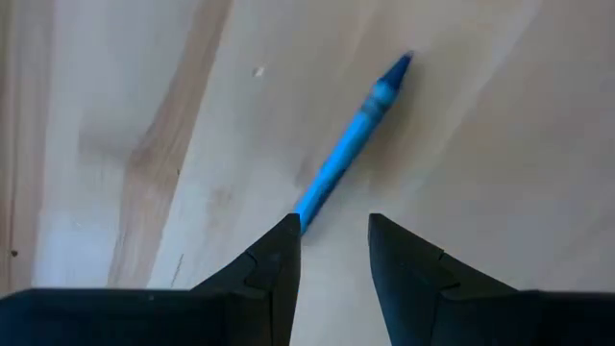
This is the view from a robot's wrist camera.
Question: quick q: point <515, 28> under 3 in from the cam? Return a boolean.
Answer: False

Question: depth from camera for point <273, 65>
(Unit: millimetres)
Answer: Roughly 107 mm from the viewpoint.

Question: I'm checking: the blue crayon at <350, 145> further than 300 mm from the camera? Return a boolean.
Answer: False

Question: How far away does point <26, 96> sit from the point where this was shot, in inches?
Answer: It's roughly 4.8 in from the lens.

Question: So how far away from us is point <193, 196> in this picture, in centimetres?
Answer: Somewhere near 13.1 cm.

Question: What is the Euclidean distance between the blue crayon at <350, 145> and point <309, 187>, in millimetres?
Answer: About 24 mm apart.

